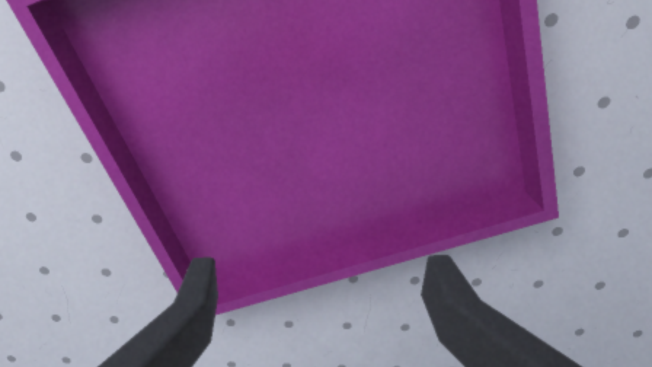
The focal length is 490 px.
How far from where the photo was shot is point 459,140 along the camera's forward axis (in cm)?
21.6

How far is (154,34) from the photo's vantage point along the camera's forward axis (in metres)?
0.184

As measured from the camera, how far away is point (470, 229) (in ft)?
0.715

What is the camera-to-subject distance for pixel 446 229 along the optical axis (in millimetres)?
223

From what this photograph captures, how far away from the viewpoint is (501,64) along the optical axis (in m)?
0.203

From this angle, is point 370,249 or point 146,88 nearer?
point 146,88

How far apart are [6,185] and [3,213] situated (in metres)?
0.016

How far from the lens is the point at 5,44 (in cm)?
18.3

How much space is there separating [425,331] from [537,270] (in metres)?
0.064

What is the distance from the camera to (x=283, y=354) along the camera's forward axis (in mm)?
267

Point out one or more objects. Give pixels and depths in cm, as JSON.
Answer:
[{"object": "tray", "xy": [304, 101], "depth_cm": 20.2}]

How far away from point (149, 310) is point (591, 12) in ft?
0.783

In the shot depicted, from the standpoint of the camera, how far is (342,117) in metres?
0.207

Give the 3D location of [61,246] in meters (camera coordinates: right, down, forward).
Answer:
(-0.130, 0.031, 0.225)

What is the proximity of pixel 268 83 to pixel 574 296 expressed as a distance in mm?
192

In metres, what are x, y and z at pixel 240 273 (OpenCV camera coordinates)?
(-0.042, 0.045, 0.237)
